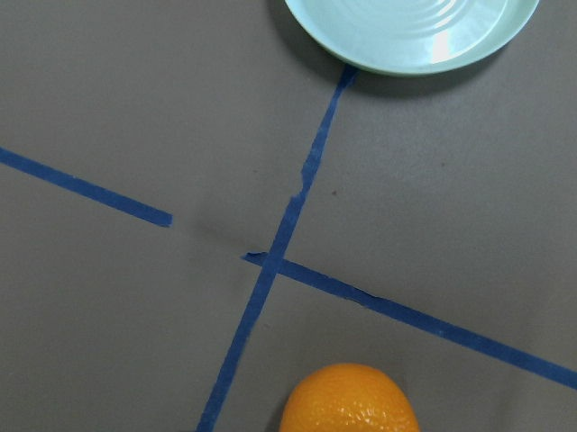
### At what distance from the camera does point (x=277, y=103) appear, in meters? Digits only.
0.286

### Give me the range from the camera to point (x=516, y=239). (in meters) Digits only.
0.265

### Could you estimate how far point (x=496, y=63) is from the camera, in meters? Digits only.
0.285

### Between point (x=346, y=297) and point (x=516, y=239), how far is it, in meters? Digits only.
0.114

### From the camera, how far is point (x=486, y=134), in meters? Digits only.
0.277

### Let me know whether point (x=346, y=297) is farther from the camera than 0.5 m. (yes/no)
No

